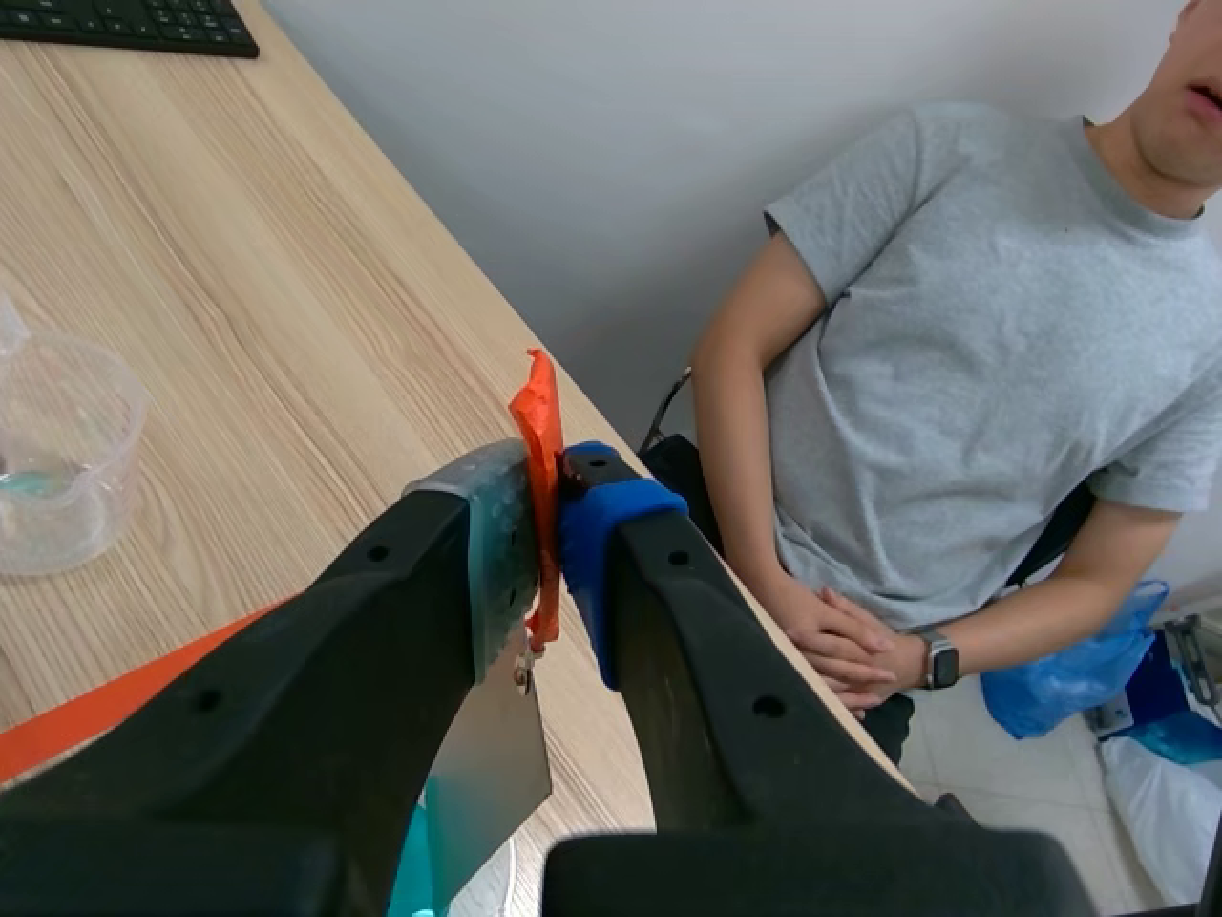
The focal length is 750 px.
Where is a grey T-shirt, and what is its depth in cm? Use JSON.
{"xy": [1016, 344], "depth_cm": 73.2}
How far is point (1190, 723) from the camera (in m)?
1.802
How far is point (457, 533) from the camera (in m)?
0.098
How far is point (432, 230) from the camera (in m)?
0.643
